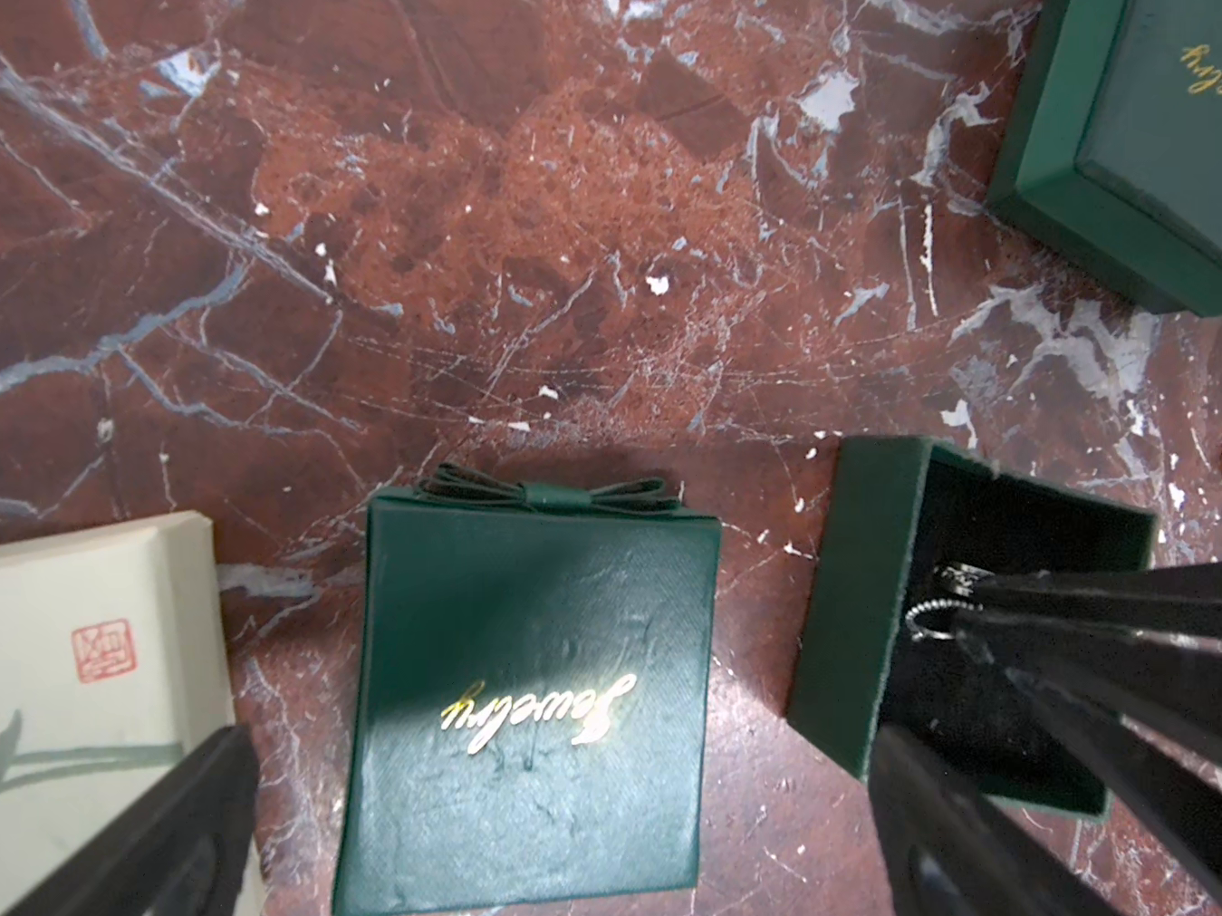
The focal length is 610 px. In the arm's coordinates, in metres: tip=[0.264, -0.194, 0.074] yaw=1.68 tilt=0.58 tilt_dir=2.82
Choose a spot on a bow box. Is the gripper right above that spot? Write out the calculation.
Bow box: pixel (521, 705)
Where the gripper would land: (516, 668)
Offset right in the image: about 0.002 m
Offset up in the image: about -0.007 m
Image right, in the arm's axes = (cos(yaw), sin(yaw)) = (cos(1.68), sin(1.68)) = (-0.109, 0.994)
Image up, in the arm's axes = (-sin(yaw), cos(yaw)) = (-0.994, -0.109)
Move = offset right * image right + offset up * image up = 0.002 * (-0.109, 0.994) + (-0.007) * (-0.994, -0.109) = (0.007, 0.003) m
New position = tip + move = (0.264, -0.194) + (0.007, 0.003) = (0.271, -0.191) m
Length of the move = sqrt(0.007^2 + 0.003^2) = 0.008 m
Lined up (within 0.02 m)? 0.008 < 0.02, so yes
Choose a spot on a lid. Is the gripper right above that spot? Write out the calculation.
Lid: pixel (1170, 93)
Where the gripper would land: (516, 668)
Offset right in the image: about 0.178 m
Offset up in the image: about 0.138 m
Image right, in the arm's axes = (cos(yaw), sin(yaw)) = (cos(1.68), sin(1.68)) = (-0.109, 0.994)
Image up, in the arm's axes = (-sin(yaw), cos(yaw)) = (-0.994, -0.109)
Move = offset right * image right + offset up * image up = 0.178 * (-0.109, 0.994) + 0.138 * (-0.994, -0.109) = (-0.157, 0.162) m
New position = tip + move = (0.264, -0.194) + (-0.157, 0.162) = (0.107, -0.032) m
Length of the move = sqrt((-0.157)^2 + 0.162^2) = 0.226 m
Lined up (within 0.02 m)? 0.226 >= 0.02, so no
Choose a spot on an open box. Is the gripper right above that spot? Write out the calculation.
Open box: pixel (855, 592)
Where the gripper would land: (516, 668)
Offset right in the image: about 0.094 m
Offset up in the image: about 0.011 m
Image right, in the arm's axes = (cos(yaw), sin(yaw)) = (cos(1.68), sin(1.68)) = (-0.109, 0.994)
Image up, in the arm's axes = (-sin(yaw), cos(yaw)) = (-0.994, -0.109)
Move = offset right * image right + offset up * image up = 0.094 * (-0.109, 0.994) + 0.011 * (-0.994, -0.109) = (-0.021, 0.092) m
New position = tip + move = (0.264, -0.194) + (-0.021, 0.092) = (0.243, -0.102) m
Length of the move = sqrt((-0.021)^2 + 0.092^2) = 0.094 m
Lined up (within 0.02 m)? 0.094 >= 0.02, so no
